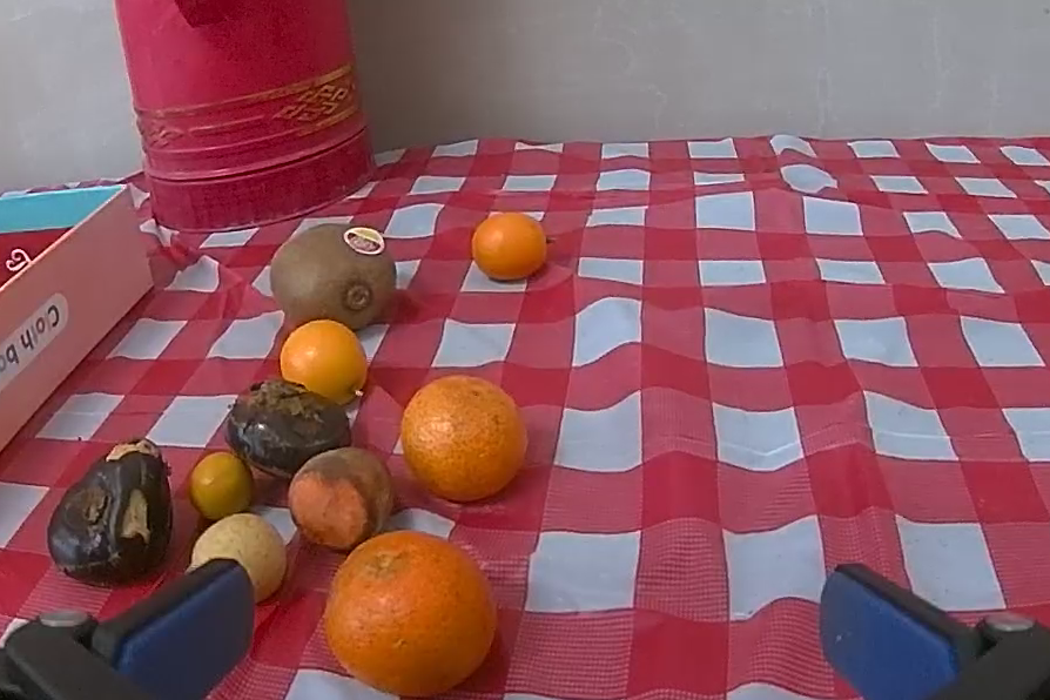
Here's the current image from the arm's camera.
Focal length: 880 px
The distance of the kiwi @ (330,273) from the orange @ (409,623) is about 201 millimeters.
Width-wise, the orange @ (409,623) comes in at 42 millimeters.
From the camera's viewpoint, the farther of the kiwi @ (330,273) and the orange @ (409,623) is the kiwi.
